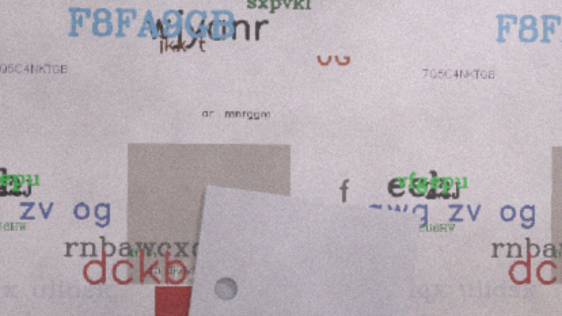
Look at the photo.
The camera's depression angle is 87 degrees.
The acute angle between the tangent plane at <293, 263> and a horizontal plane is 0 degrees.
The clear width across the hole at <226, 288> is 10 millimetres.
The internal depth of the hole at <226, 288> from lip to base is 7 millimetres.
